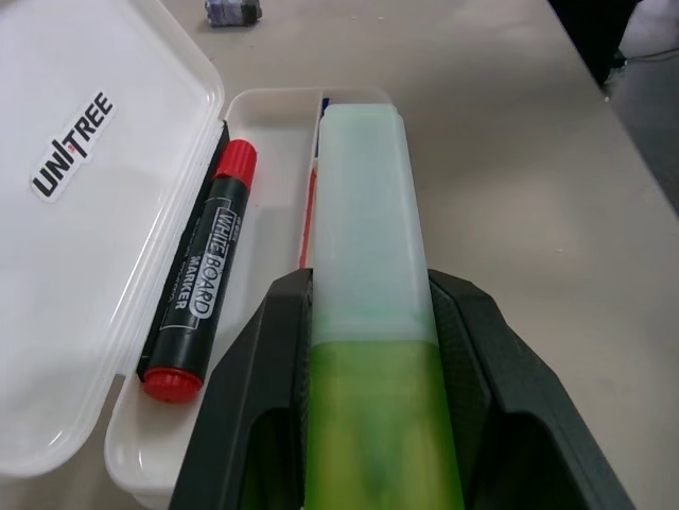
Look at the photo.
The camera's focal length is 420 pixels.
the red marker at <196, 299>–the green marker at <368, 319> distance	79 millimeters.
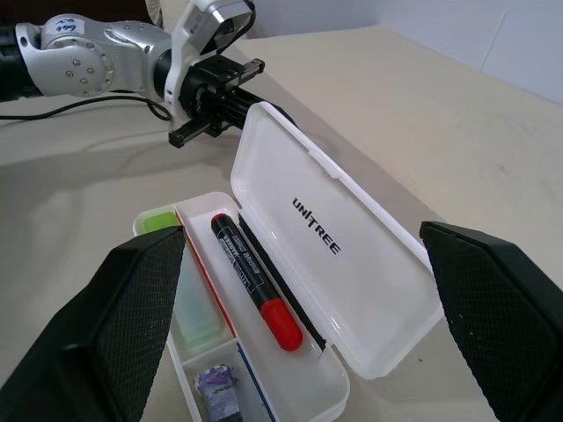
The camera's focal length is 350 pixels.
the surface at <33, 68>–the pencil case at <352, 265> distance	288 millimeters.
